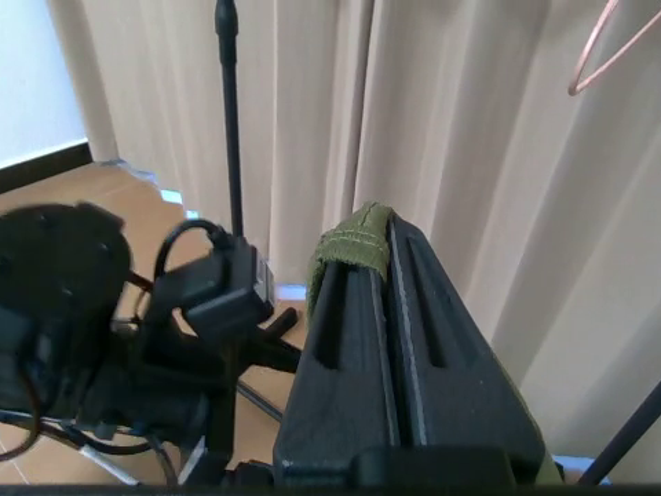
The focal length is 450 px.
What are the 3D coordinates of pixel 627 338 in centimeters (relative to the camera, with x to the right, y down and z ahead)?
(54.0, 16.4, 79.1)

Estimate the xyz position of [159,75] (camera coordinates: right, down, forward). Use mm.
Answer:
(-421, -426, 1120)

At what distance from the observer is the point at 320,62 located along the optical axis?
0.824m

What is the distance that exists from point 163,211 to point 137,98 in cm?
40.5

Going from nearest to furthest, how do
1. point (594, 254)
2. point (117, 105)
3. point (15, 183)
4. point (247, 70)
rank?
point (594, 254) < point (247, 70) < point (117, 105) < point (15, 183)

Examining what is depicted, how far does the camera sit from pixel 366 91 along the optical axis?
81.4 centimetres

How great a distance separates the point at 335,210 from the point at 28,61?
1342mm

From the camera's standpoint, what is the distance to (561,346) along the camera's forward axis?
88.2 centimetres

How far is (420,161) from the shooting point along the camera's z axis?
2.849ft

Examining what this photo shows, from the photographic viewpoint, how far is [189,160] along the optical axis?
1.238 m

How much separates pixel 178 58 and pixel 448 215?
28.00 inches

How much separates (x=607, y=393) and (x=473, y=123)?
61.3 centimetres

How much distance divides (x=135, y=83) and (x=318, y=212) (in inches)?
24.59

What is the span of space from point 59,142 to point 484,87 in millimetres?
1724

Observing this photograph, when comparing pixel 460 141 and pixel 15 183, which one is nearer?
pixel 460 141

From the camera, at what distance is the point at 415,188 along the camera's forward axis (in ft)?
2.974

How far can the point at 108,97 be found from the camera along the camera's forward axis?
1.287 metres

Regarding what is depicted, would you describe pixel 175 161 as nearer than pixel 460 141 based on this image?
No

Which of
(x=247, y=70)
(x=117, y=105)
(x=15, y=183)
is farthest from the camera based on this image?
(x=15, y=183)

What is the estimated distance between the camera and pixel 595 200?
69.8cm

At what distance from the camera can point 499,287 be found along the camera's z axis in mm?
919

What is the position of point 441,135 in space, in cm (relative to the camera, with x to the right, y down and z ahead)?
(20.3, -20.4, 81.0)

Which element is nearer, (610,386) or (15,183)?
(610,386)
